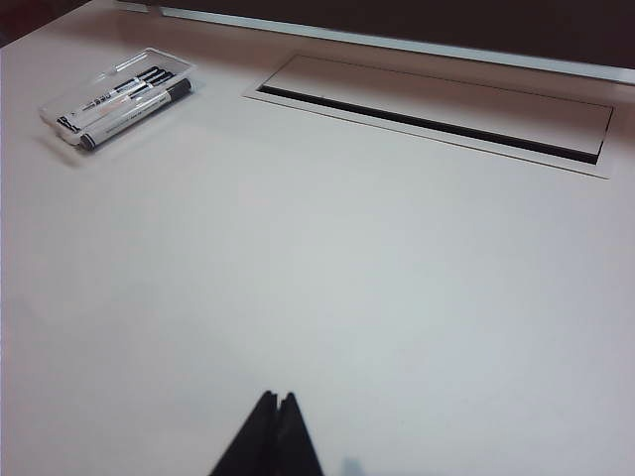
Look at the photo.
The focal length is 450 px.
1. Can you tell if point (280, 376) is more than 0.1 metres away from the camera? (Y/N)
Y
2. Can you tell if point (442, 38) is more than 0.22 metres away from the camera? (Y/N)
Y
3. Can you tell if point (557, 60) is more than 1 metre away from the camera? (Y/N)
N
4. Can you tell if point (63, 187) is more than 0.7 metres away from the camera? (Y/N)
N
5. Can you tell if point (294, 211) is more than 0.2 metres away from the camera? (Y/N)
Y
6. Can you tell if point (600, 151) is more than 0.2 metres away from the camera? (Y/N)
Y
